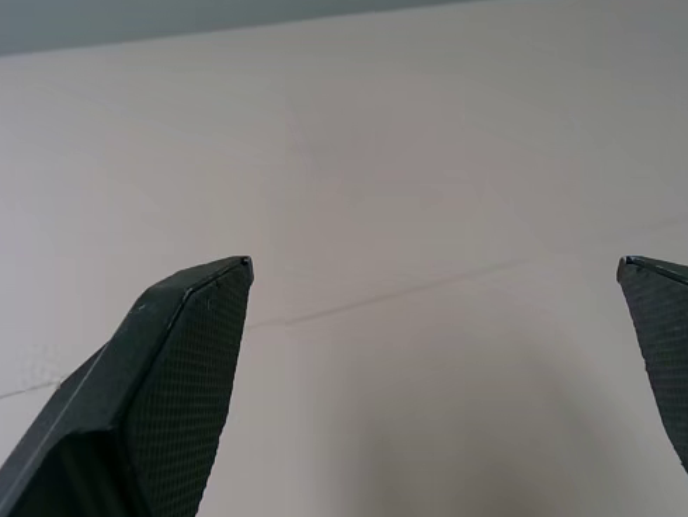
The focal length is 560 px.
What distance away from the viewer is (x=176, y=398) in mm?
71

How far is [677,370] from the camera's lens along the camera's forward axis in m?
0.082

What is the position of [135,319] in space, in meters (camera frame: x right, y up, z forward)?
(-0.027, -0.008, 0.074)

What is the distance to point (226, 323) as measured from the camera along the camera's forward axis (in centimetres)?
9.1

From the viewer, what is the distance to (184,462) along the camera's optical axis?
74 mm

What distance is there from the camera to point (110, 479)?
6.3 cm

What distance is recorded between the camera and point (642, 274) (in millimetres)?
93

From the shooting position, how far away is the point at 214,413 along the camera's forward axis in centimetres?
8.4

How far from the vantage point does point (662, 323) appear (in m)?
0.087

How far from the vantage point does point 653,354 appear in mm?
89
